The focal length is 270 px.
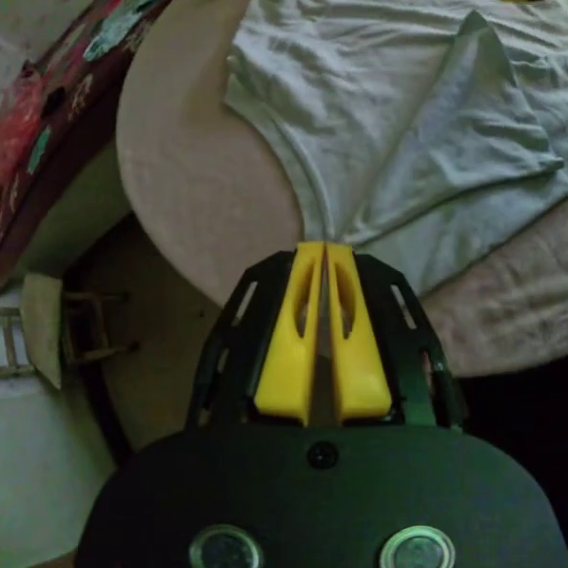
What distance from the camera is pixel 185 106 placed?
0.279 metres

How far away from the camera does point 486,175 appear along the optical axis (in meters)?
0.153

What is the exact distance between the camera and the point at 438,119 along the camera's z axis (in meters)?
0.169

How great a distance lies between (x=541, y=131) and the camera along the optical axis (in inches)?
5.20

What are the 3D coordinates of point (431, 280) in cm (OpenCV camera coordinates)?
(10.1, -0.1, 16.7)

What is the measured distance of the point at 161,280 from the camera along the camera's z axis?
122.0 cm

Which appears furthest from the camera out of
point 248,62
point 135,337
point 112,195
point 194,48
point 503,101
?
point 135,337

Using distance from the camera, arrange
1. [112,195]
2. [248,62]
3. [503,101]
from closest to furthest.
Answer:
[503,101]
[248,62]
[112,195]

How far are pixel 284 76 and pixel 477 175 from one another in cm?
20.2

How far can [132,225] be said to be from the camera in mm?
1305

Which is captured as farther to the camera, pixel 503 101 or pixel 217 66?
pixel 217 66

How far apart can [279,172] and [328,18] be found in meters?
0.216

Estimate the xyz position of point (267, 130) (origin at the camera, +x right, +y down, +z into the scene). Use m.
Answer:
(-0.019, -0.144, 0.229)

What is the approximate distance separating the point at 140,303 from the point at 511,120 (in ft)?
4.860

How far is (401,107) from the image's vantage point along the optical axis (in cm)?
18.5

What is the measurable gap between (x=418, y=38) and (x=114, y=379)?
6.091ft

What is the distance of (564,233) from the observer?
0.136 metres

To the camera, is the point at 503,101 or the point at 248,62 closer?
the point at 503,101

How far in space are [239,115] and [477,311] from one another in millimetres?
289

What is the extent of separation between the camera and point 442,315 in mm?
175

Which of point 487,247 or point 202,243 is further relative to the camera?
point 202,243

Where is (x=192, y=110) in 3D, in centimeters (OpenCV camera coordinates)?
(-11.8, -20.2, 27.2)

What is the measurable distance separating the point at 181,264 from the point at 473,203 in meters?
0.264
